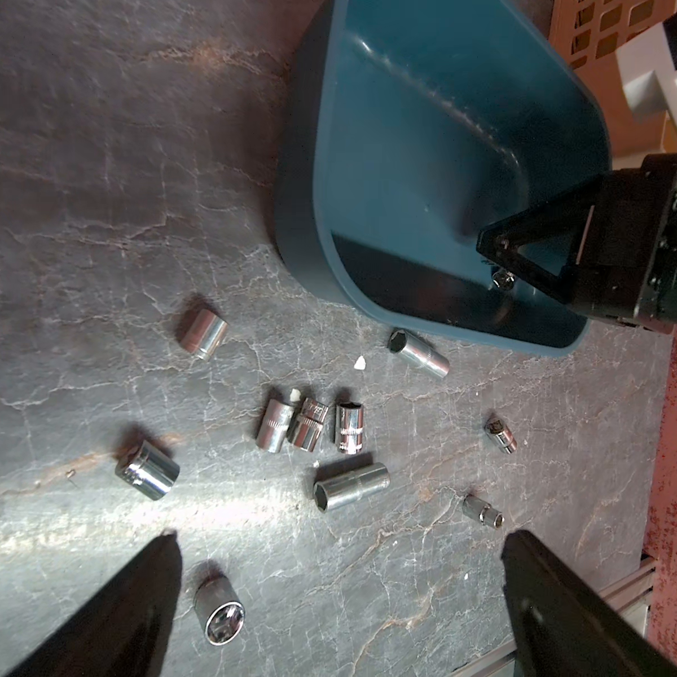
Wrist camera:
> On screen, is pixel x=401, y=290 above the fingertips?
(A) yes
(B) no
(A)
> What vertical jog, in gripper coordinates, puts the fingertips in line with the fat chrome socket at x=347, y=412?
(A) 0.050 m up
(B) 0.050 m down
(B)
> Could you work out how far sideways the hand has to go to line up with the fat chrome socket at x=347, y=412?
0.004 m to the right.
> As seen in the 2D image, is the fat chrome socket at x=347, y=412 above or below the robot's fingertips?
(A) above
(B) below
(A)
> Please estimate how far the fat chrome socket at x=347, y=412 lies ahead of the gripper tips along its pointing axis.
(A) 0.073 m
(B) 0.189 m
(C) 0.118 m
(C)
